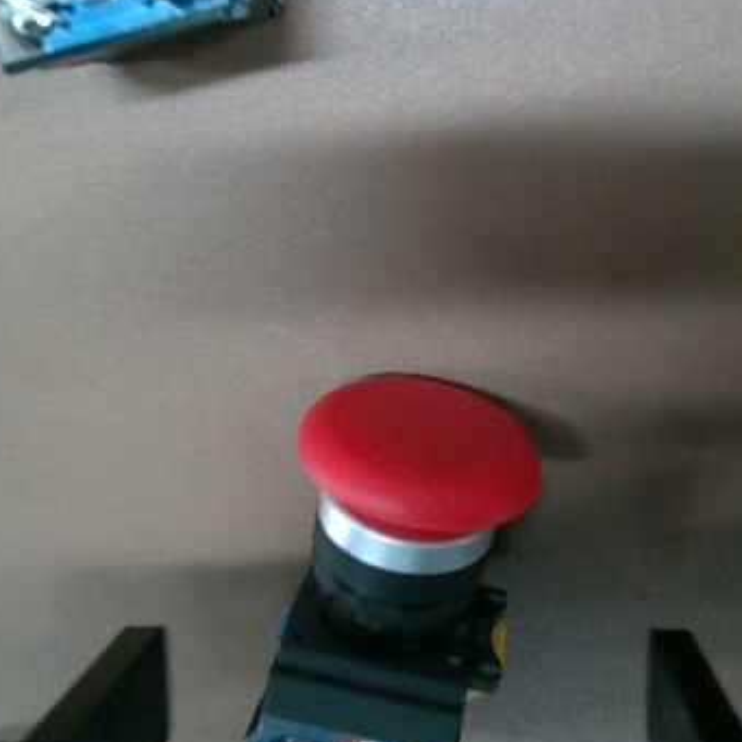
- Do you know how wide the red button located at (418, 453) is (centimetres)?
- 4.0 centimetres
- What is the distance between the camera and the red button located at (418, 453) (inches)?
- 5.4 inches
